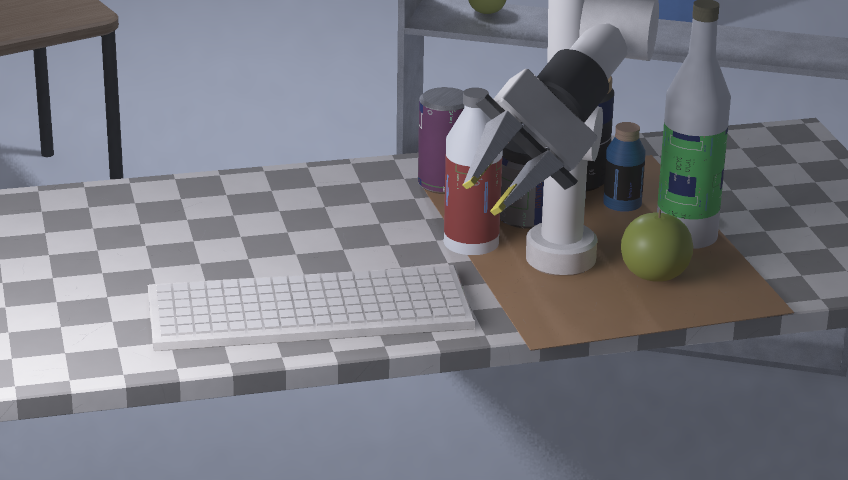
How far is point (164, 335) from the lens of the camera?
7.413 ft

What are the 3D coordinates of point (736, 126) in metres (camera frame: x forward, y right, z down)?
(2.805, 0.426, -0.155)

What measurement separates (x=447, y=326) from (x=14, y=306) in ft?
1.618

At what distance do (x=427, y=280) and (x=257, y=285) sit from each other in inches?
7.70

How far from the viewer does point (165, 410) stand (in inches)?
144.59

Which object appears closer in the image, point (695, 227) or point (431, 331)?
point (431, 331)

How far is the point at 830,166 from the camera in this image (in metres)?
2.699

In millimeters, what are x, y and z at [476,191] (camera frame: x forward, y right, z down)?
(2424, 62, -57)

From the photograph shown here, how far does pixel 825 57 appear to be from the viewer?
360.4 cm

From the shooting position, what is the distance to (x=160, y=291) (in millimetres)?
2341

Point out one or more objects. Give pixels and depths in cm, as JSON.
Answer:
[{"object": "bottle", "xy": [624, 169], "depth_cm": 254.4}]

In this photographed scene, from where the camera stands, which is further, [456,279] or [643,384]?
[643,384]

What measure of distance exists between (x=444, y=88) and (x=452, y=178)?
0.673 feet

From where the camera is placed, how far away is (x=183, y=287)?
7.711ft

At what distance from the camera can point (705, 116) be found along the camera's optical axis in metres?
2.405

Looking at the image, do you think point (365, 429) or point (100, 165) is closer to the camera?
point (365, 429)

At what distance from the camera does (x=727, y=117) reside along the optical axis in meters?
2.429

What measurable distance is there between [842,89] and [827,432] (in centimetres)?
154.1
